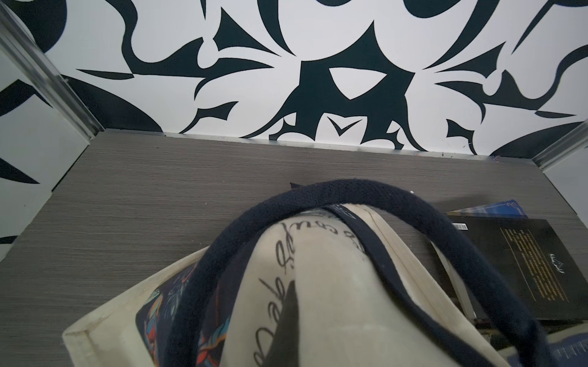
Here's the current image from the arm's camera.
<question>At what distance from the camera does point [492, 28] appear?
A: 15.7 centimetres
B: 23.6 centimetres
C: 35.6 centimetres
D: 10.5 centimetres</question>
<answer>C</answer>
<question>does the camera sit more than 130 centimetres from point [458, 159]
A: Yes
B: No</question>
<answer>B</answer>
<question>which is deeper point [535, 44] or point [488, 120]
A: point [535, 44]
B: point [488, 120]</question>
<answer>B</answer>
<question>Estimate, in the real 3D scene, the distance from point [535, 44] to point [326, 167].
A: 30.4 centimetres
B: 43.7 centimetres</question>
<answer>B</answer>
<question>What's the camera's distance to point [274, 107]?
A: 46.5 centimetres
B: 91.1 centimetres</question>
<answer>A</answer>
